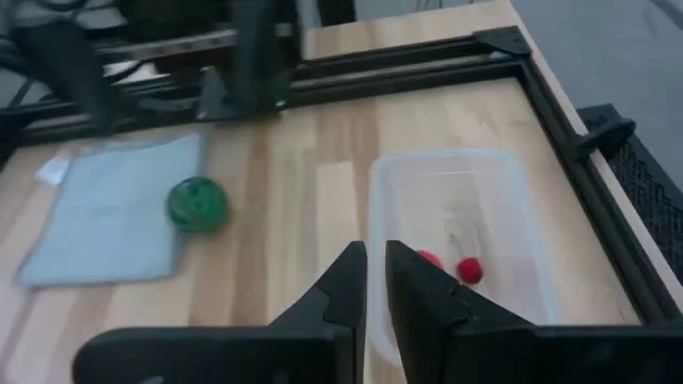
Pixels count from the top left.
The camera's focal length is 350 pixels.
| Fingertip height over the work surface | 22.0 centimetres |
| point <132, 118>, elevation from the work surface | 2.1 centimetres |
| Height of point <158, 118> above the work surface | 1.9 centimetres |
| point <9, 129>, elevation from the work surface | 2.2 centimetres |
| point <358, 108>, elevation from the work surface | 0.0 centimetres |
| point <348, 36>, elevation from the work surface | 0.0 centimetres |
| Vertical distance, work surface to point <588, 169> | 1.6 centimetres |
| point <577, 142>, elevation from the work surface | 2.6 centimetres |
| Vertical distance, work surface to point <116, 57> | 20.1 centimetres |
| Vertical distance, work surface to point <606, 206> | 1.6 centimetres |
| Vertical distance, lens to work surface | 32.3 centimetres |
